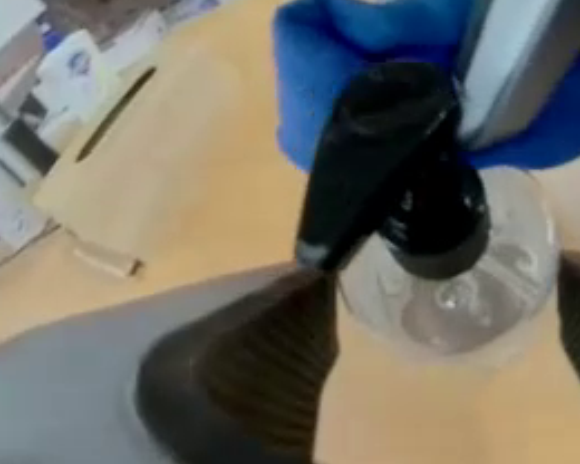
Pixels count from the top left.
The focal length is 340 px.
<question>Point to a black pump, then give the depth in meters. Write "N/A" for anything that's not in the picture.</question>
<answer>422,242, 0.082 meters</answer>
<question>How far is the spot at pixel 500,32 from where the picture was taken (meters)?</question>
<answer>~0.067 meters</answer>
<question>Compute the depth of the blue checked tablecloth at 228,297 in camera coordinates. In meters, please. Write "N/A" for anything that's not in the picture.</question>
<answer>N/A</answer>
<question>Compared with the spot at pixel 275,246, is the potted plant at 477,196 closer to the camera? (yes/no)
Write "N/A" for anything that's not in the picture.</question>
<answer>N/A</answer>
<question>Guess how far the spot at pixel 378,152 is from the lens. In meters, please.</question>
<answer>~0.084 meters</answer>
